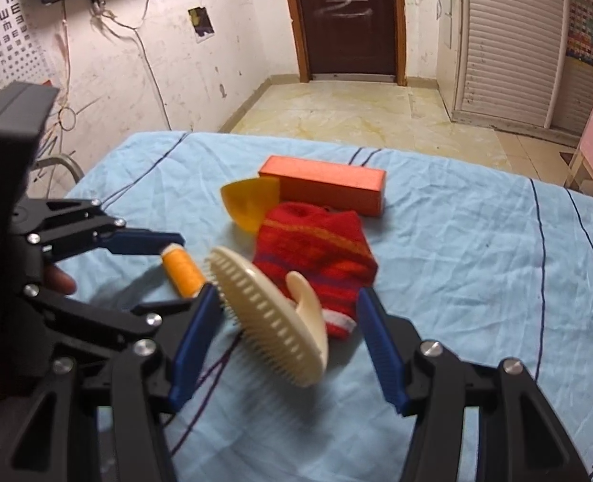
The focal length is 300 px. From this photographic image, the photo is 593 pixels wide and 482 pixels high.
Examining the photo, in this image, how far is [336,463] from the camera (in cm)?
10.6

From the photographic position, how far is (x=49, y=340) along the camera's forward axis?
8.0cm

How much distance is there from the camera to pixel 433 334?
14.1cm

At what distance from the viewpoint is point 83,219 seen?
0.160 meters

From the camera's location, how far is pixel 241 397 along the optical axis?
0.133 metres

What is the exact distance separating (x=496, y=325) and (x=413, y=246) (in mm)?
75

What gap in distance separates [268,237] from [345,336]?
0.067 metres

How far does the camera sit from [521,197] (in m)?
0.185

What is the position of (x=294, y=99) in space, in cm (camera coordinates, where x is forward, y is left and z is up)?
(204.3, 0.7, 106.0)

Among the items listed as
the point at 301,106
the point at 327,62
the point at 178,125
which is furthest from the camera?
the point at 327,62

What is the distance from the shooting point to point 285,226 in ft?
0.537

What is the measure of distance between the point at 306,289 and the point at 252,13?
2496 mm

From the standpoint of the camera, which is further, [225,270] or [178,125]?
[178,125]

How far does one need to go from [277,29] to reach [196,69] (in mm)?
1033

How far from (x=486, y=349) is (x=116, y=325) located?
0.184m

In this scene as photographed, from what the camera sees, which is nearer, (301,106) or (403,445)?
(403,445)

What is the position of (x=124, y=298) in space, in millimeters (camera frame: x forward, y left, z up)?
(179, 120, -43)

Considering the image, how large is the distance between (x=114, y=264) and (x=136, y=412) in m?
0.188

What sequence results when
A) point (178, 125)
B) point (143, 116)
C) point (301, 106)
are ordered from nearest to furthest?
point (143, 116)
point (178, 125)
point (301, 106)

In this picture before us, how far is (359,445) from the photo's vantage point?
0.111 metres

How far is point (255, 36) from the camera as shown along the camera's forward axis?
1949 millimetres

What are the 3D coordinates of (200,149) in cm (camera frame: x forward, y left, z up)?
(29.0, 10.2, 9.6)

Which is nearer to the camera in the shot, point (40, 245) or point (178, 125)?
point (40, 245)
